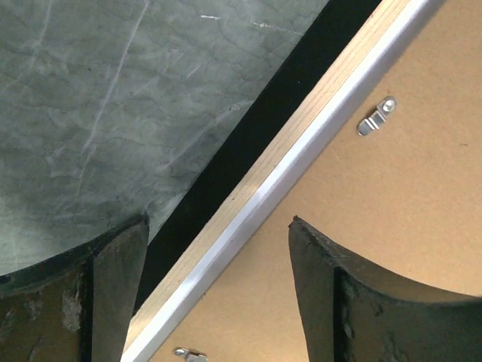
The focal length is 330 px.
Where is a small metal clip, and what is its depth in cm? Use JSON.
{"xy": [370, 124], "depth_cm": 15.9}
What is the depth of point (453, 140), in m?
0.172
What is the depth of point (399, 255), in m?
0.194
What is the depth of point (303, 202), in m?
0.167
